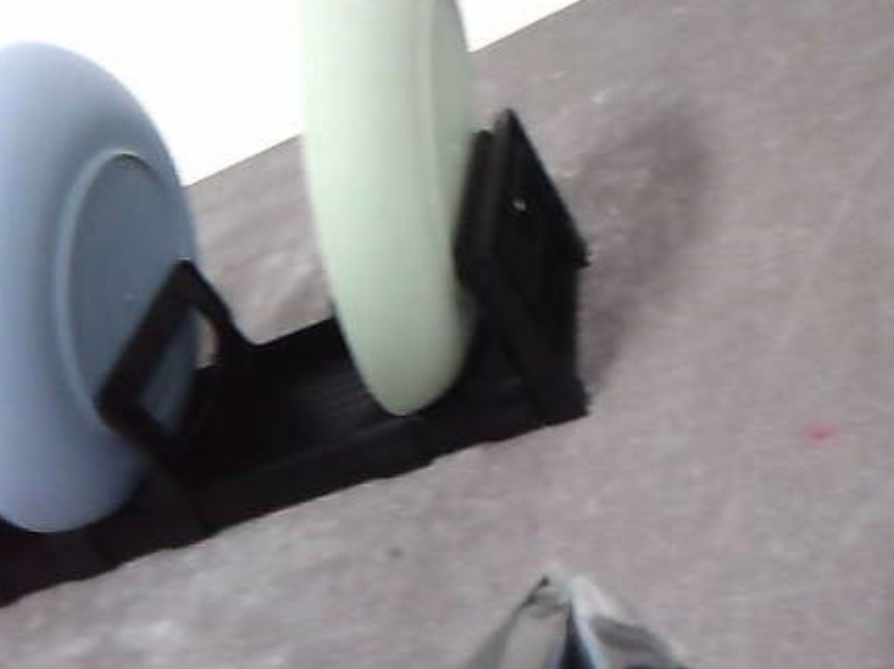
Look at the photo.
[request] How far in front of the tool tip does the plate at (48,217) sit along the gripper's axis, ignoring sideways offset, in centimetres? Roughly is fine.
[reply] 22 centimetres more.
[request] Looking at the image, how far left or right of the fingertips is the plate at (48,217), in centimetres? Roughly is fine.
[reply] Close to 18 centimetres left.
